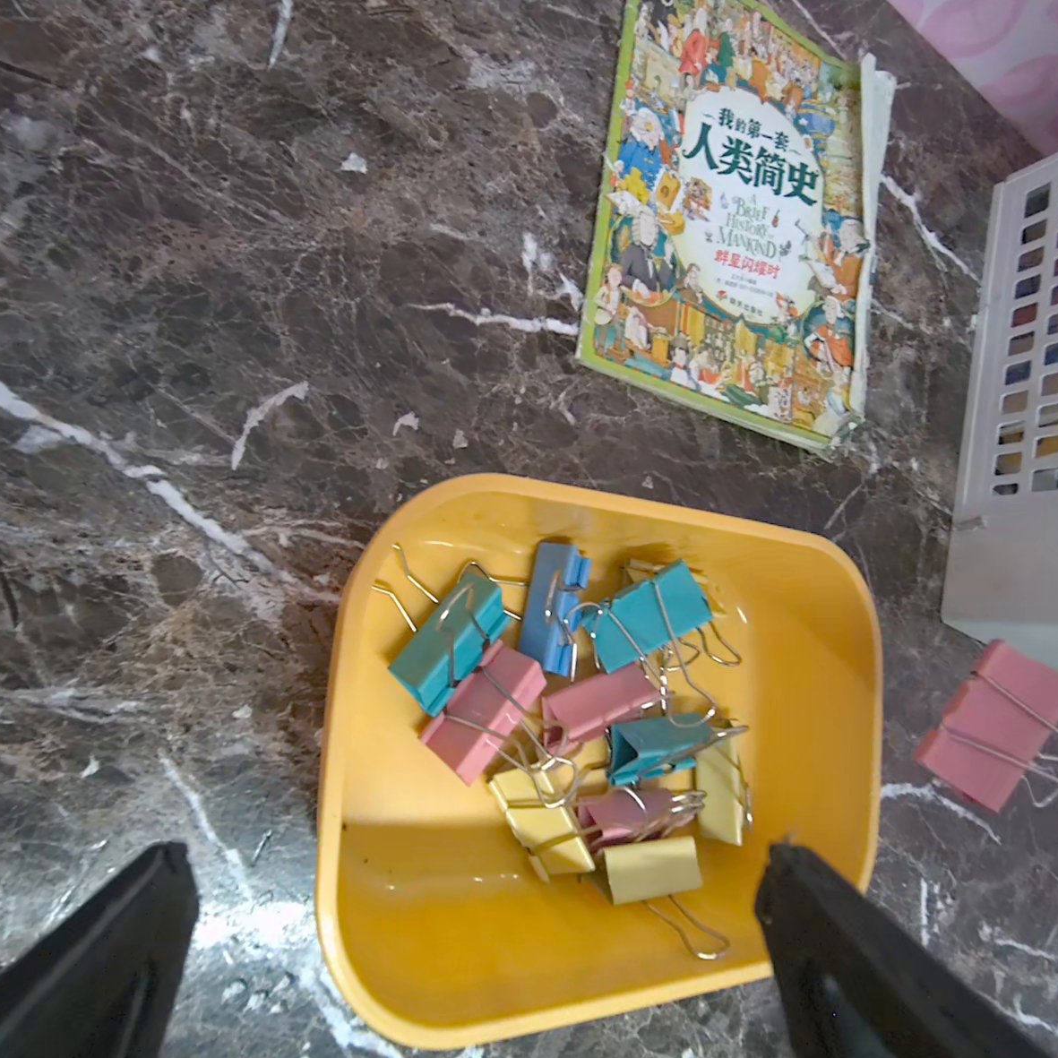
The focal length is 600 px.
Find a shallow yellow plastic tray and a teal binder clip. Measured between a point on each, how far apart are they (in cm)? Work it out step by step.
Shallow yellow plastic tray: at (469, 953), depth ≈ 21.0 cm
Teal binder clip: at (660, 606), depth ≈ 26.6 cm
Difference across the image ≈ 13.6 cm
Depth difference = 26.6 - 21.0 = 5.6 cm
Straight-line distance = √(difference across the image² + depth difference²) = √(13.6² + 5.6²) = 14.7 cm
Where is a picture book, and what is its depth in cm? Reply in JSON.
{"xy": [744, 150], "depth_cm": 33.4}
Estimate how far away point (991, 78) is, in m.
0.463
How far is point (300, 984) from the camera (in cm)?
22.3
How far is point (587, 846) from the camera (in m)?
0.253
